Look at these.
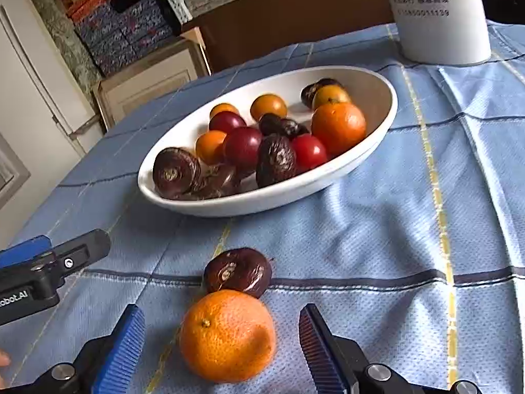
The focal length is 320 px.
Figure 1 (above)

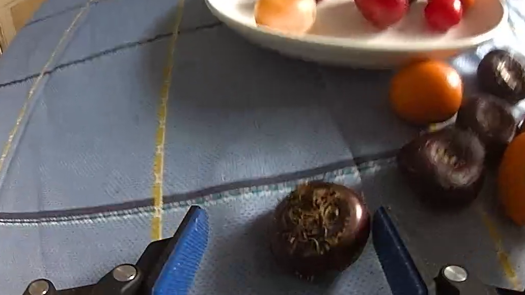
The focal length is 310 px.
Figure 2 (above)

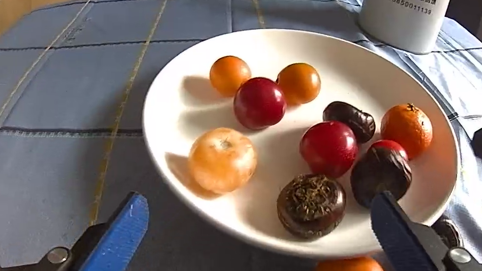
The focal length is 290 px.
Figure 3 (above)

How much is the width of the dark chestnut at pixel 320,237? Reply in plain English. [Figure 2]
Width-wise, the dark chestnut at pixel 320,237 comes in at 4 centimeters.
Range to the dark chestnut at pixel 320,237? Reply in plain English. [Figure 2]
The dark chestnut at pixel 320,237 lies at roughly 11 centimeters from the camera.
